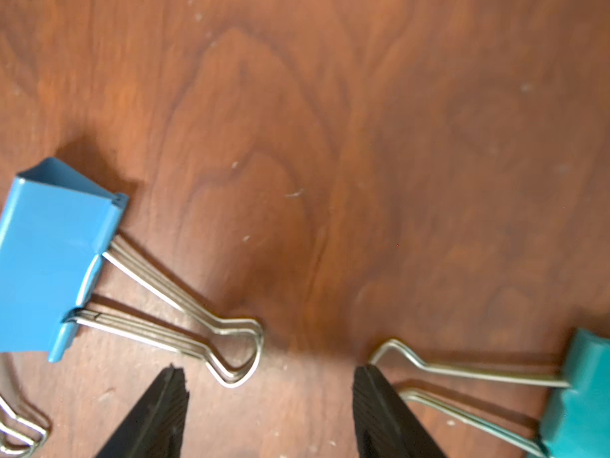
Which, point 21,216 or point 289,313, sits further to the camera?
point 289,313

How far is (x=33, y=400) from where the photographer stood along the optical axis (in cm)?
10.9

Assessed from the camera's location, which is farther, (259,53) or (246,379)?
(246,379)

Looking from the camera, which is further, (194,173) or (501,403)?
(501,403)

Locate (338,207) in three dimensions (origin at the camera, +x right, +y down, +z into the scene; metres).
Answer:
(0.009, -0.006, 0.095)

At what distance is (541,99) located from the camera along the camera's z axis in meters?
0.090

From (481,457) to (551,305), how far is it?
0.052 meters

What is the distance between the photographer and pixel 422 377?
0.367 feet

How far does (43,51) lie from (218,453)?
127mm

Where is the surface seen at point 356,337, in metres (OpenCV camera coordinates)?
(0.015, 0.030, 0.107)

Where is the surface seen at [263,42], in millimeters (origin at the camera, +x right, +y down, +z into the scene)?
(-11, -45, 82)

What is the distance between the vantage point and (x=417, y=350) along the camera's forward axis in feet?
0.358

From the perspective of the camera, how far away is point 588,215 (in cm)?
9.9

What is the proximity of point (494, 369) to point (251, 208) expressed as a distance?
0.087 meters

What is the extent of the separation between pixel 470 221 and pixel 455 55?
0.041 m

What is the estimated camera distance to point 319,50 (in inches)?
3.29

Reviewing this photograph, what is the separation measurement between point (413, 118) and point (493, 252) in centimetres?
4.3

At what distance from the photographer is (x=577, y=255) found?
0.336 ft

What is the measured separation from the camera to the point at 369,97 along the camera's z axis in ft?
0.287

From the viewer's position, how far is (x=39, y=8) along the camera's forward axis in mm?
77
